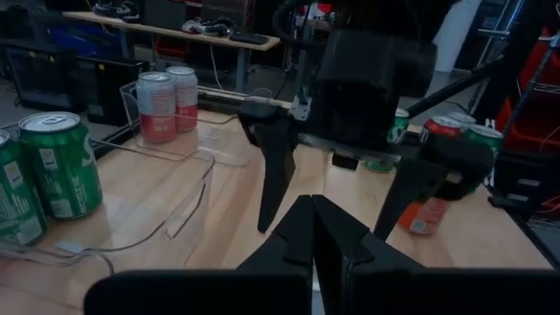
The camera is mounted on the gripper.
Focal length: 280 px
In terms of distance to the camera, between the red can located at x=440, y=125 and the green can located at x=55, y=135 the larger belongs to the red can.
